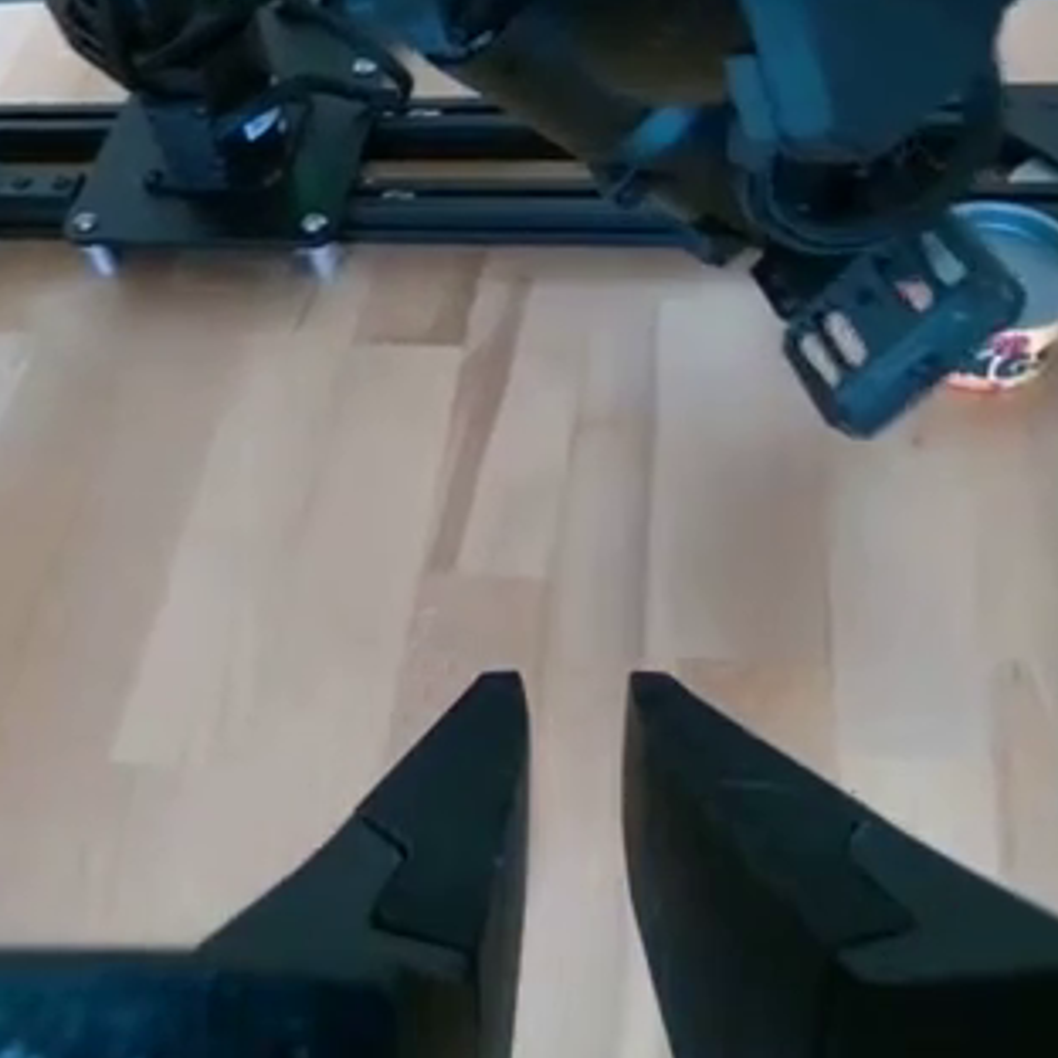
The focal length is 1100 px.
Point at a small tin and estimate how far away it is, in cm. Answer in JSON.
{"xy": [1032, 242], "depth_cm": 39.8}
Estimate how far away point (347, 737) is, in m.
0.362
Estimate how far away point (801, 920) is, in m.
0.066
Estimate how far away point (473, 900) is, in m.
0.064
